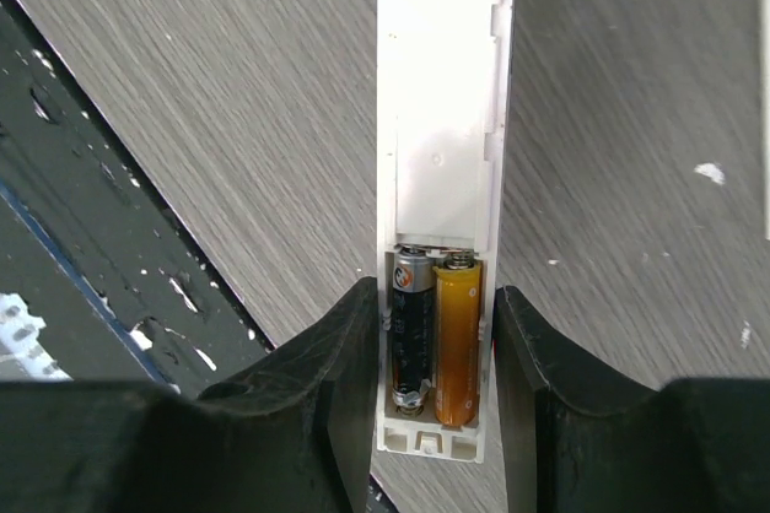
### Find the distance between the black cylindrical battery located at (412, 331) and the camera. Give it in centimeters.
It's roughly 13.1 cm from the lens.

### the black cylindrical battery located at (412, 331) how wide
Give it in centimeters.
About 1.1 cm, judging by the image.

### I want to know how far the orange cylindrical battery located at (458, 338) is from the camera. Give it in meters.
About 0.129 m from the camera.

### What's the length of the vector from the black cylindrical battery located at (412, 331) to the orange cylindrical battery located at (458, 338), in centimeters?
It comes to 1.2 cm.

